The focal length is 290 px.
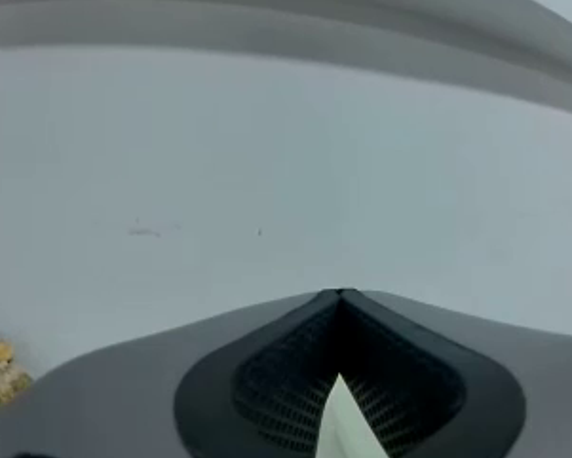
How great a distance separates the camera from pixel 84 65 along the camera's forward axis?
0.381 metres

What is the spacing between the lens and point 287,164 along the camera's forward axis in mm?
452

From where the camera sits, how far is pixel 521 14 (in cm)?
36.2

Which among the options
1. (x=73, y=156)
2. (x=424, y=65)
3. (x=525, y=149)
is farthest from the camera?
(x=525, y=149)

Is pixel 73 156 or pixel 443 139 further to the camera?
pixel 443 139

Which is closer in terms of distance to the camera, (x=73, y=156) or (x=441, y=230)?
(x=73, y=156)

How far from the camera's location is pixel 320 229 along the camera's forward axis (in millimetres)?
474

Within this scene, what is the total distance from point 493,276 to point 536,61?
0.611m

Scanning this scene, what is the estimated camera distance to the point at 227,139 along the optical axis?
1.421 ft

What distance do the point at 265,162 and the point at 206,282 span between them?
0.677 ft

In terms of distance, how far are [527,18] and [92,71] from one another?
87.1 centimetres

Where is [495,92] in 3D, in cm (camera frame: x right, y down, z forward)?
(48.4, -29.5, 50.1)

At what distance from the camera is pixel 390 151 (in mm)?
476

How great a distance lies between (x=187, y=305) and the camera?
0.457m

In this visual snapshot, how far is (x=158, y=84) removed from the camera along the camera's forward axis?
404mm

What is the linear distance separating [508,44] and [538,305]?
2.274ft

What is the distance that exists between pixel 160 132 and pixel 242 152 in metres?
0.131

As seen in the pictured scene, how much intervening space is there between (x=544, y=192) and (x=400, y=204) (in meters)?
0.452

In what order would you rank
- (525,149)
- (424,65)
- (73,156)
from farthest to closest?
1. (525,149)
2. (424,65)
3. (73,156)

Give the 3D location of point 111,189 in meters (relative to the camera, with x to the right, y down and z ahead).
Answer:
(-0.268, -0.048, 0.418)

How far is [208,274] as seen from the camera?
45.6 cm

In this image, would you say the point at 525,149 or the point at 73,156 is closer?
the point at 73,156

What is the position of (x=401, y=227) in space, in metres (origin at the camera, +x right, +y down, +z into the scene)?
(0.207, 0.003, 0.497)
